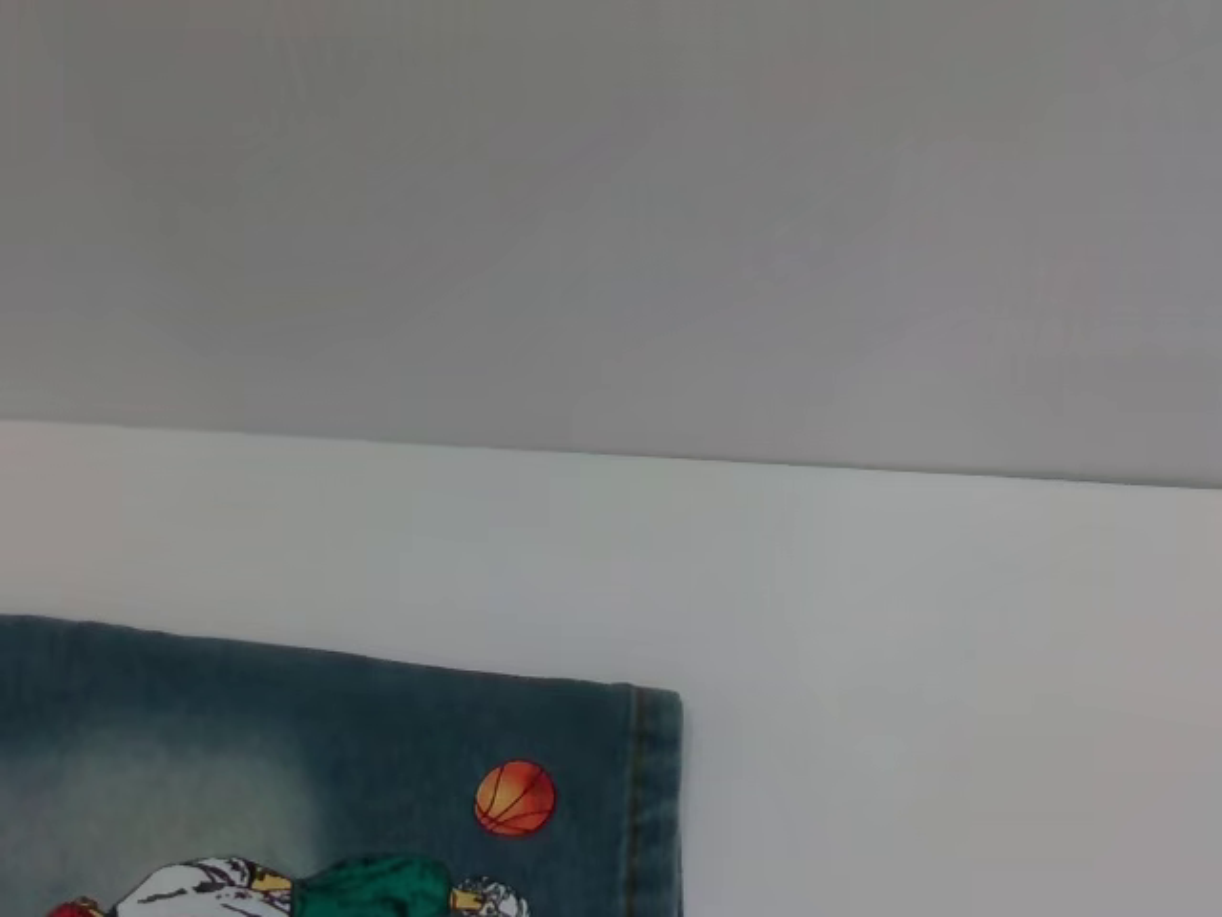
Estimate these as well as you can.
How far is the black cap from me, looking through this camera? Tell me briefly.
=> I can't see the black cap here.
